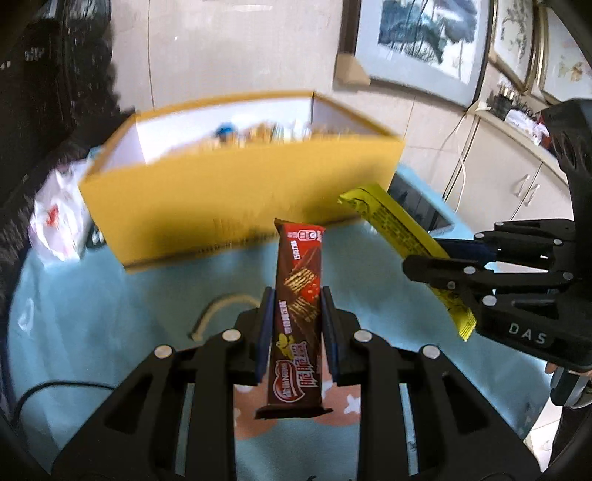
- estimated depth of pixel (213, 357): 6cm
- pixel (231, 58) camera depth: 39cm
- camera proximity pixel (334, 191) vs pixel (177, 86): Pixel (334, 191)
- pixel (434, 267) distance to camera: 12cm
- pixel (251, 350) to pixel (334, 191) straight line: 19cm
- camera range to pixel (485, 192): 80cm
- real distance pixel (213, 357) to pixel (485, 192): 123cm
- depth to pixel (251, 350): 7cm
